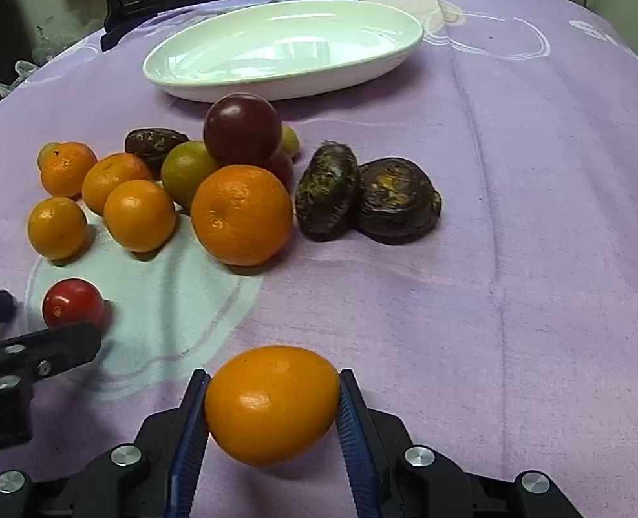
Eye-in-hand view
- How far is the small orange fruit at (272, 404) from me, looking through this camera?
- ~94mm
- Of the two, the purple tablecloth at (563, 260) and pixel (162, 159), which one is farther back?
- pixel (162, 159)
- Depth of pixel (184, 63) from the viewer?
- ~354mm
